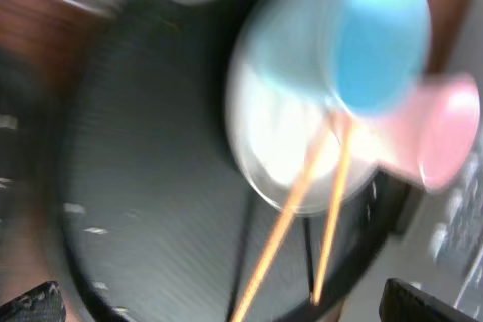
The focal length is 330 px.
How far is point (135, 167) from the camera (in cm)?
21.6
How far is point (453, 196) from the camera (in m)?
0.35
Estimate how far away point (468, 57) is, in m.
0.35
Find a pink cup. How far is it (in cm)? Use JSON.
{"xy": [417, 139], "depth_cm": 22.2}
